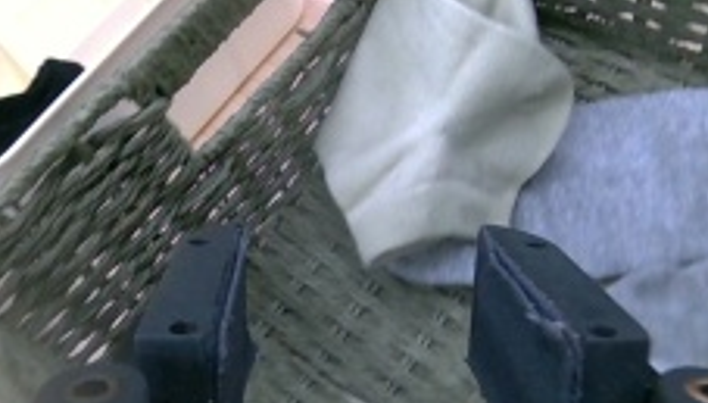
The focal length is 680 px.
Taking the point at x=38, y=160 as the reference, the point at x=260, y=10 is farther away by 5.6in.
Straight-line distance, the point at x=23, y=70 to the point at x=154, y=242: 7.4in.
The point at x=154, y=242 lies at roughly 9.3in from the camera.
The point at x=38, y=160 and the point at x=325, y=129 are 4.5in apart.
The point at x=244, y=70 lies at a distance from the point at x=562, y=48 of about 5.8in.
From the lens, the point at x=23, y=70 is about 14.2in away.
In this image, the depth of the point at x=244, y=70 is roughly 13.1in.
